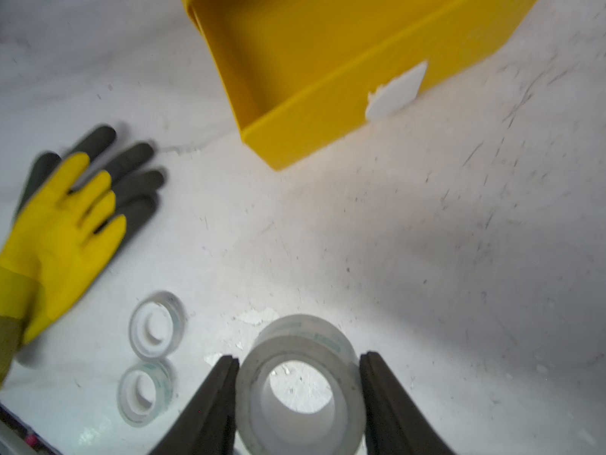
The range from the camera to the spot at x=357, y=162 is 0.196 meters.
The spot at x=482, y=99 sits 0.182 meters from the camera.
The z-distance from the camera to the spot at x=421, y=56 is 0.144 meters.
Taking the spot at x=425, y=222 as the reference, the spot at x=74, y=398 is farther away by 0.042 meters.
